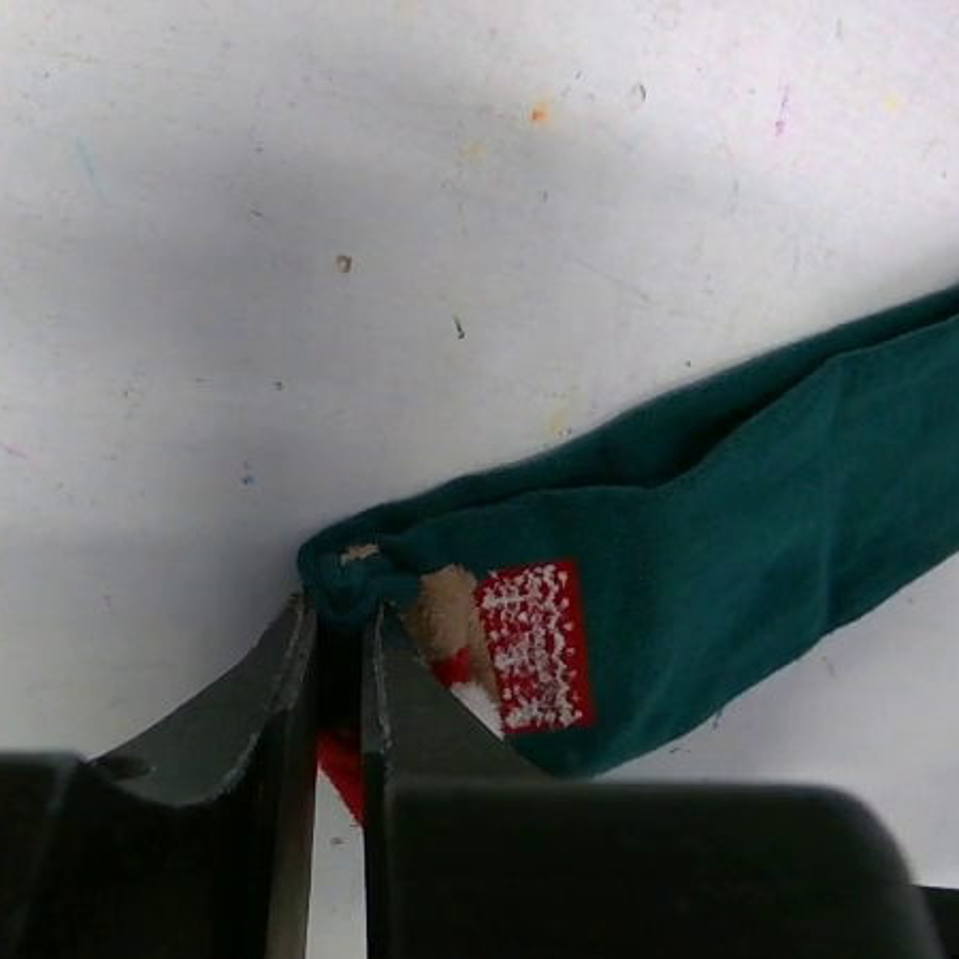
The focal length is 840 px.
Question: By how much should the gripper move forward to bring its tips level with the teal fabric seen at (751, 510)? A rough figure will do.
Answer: 0.04 m

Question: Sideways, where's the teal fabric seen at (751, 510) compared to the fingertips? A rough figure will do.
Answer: 0.09 m right

